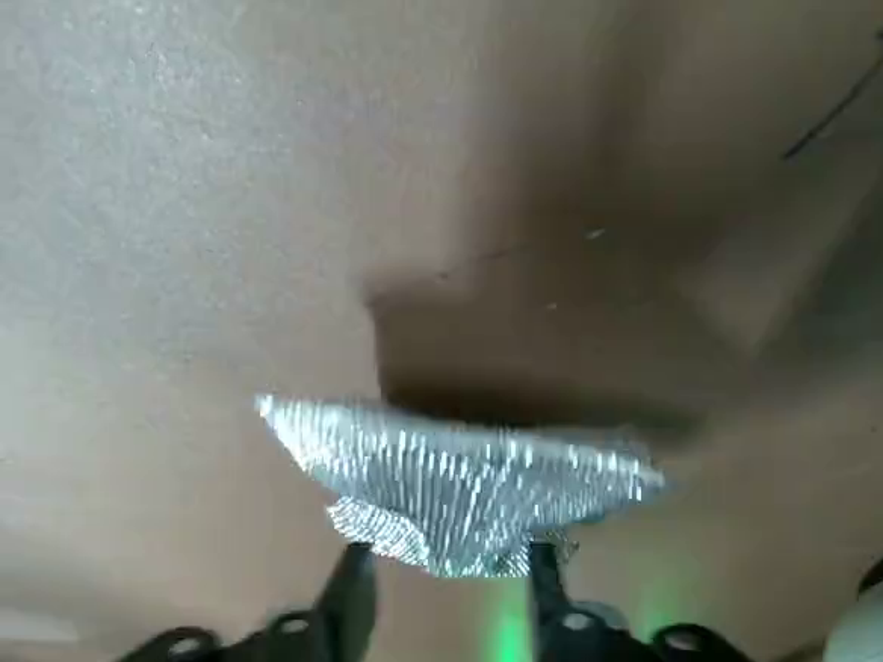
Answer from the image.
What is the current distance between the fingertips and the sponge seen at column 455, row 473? 2.0 inches
